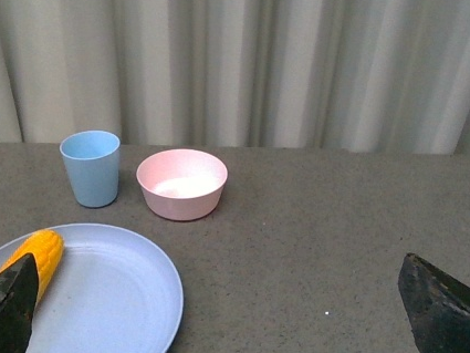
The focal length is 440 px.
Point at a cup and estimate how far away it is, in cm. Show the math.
Pixel: (91, 185)
Edges: (90, 131), (90, 207)
Size in the image = 207 - 131 = 76 px
Physical size ≈ 10.5 cm
Depth = focal length * physical size / size in the image = 440 * 10.5 / 76 = 60.8 cm
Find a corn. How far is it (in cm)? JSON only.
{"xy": [44, 244], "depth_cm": 46.8}
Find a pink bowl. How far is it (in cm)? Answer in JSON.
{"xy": [181, 182], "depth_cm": 63.4}
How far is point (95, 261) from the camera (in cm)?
49.0
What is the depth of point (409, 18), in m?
0.624
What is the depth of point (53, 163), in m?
0.698
